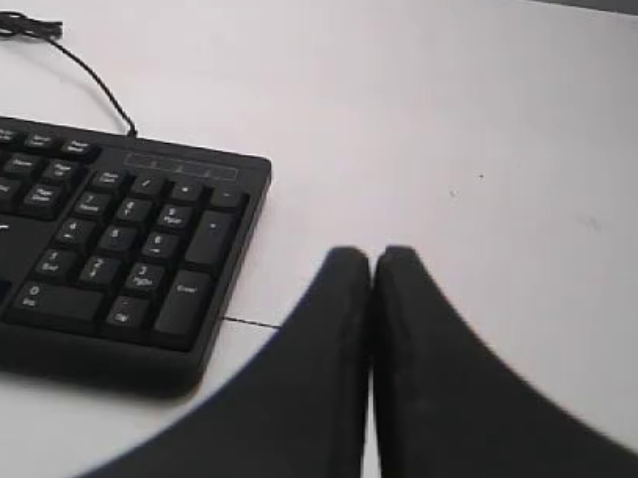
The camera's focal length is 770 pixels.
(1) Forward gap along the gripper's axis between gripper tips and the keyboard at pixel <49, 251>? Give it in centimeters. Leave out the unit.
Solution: 19.3
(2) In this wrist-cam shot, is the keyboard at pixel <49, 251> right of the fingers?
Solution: No
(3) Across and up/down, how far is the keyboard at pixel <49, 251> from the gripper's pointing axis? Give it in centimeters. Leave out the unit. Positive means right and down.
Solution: (-13.2, 9.3)
